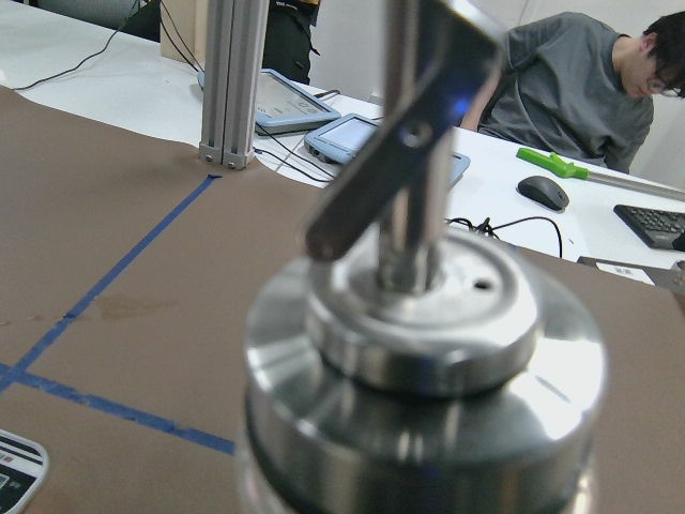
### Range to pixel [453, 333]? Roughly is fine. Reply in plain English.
The camera is 11 centimeters from pixel [453, 333].

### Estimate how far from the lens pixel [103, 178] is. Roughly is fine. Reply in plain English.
About 59 centimeters from the camera.

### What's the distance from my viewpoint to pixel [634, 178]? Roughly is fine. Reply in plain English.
I'd estimate 123 centimeters.

